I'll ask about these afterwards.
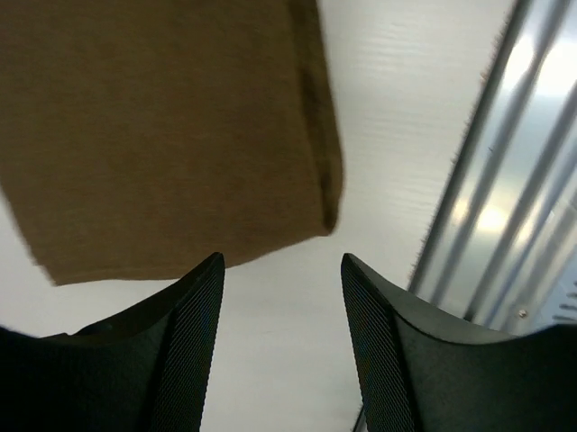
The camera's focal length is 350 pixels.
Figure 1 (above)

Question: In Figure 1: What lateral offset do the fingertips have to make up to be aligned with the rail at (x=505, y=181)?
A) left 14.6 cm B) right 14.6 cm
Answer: B) right 14.6 cm

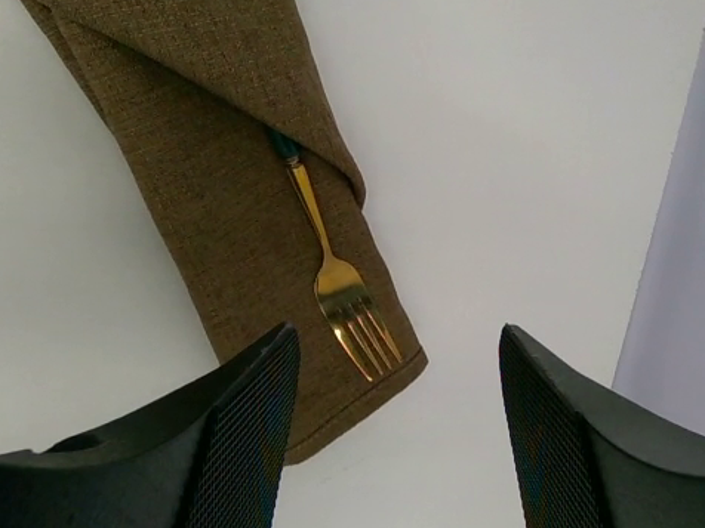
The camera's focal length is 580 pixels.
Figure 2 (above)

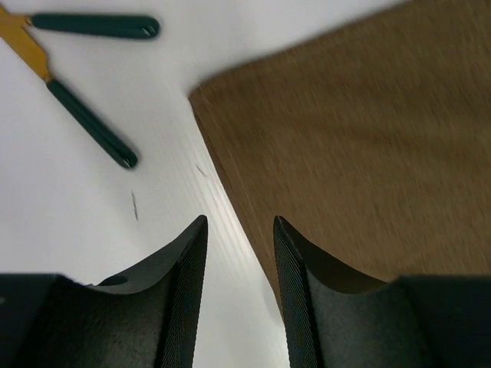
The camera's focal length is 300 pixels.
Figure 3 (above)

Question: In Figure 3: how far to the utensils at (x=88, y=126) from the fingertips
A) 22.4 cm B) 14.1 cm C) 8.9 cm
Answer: B) 14.1 cm

